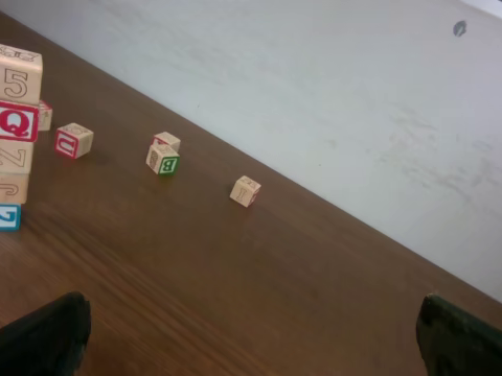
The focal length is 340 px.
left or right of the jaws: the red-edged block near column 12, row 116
Left, judging by the image.

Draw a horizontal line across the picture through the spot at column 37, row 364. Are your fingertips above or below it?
The fingertips appear above the spot at column 37, row 364 in the picture.

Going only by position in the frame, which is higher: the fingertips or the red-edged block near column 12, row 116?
In the frame, the red-edged block near column 12, row 116 appears higher than the fingertips.

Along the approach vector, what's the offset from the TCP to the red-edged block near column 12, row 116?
Looks like 6.7 in.

